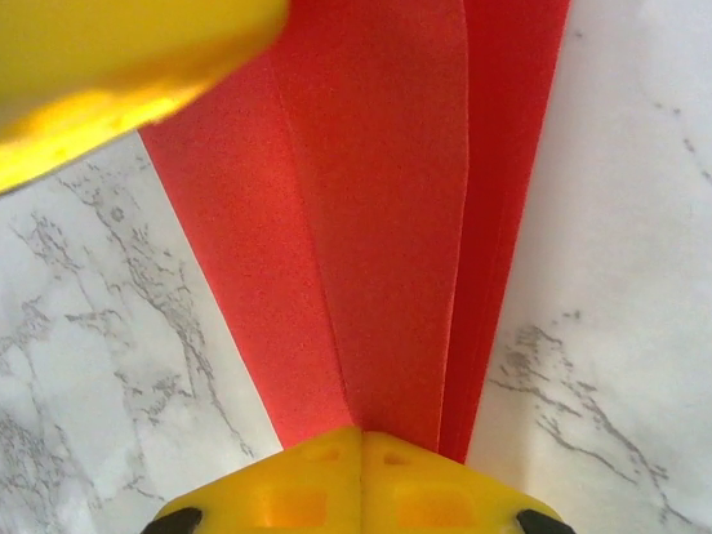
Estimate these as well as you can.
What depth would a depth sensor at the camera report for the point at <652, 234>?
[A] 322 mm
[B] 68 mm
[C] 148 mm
B
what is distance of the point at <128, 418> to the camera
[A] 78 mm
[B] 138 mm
B
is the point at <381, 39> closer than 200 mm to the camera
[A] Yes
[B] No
A
